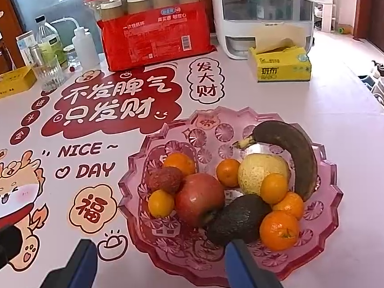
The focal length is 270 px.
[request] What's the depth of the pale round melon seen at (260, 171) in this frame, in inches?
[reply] 12.3
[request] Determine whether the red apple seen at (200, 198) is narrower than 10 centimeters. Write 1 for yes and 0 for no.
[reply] 1
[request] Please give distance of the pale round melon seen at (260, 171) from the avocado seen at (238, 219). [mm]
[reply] 64
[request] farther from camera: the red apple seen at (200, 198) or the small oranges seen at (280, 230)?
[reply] red apple
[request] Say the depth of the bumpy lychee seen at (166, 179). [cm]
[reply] 32.9
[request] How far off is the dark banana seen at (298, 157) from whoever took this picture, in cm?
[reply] 31.9
